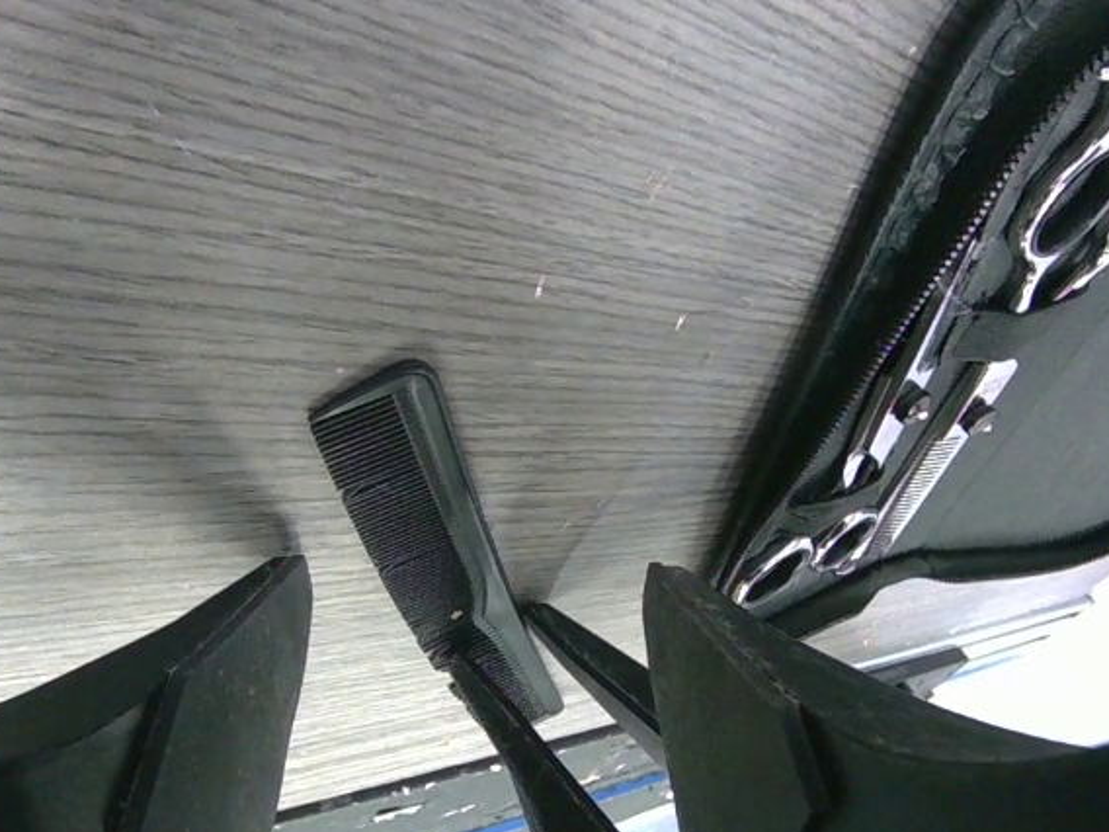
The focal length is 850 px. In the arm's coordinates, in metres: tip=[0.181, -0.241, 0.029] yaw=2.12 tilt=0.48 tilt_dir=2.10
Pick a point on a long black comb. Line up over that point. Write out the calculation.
Long black comb: at (381, 428)
Spot straight below the gripper: (438, 522)
Offset right in the image ≈ -0.007 m
Offset up in the image ≈ 0.027 m
Image right, in the arm's axes = (cos(yaw), sin(yaw)) = (cos(2.12), sin(2.12)) = (-0.522, 0.853)
Image up, in the arm's axes = (-sin(yaw), cos(yaw)) = (-0.853, -0.522)
Move = offset right × image right + offset up × image up = -0.007 × (-0.522, 0.853) + 0.027 × (-0.853, -0.522) = (-0.019, -0.020) m
Target = tip + move = (0.181, -0.241) + (-0.019, -0.020) = (0.162, -0.261) m
Distance to move = √((-0.019)² + (-0.020)²) = 0.028 m
Lined up already (within 0.02 m)? 0.028 ≥ 0.02, so no
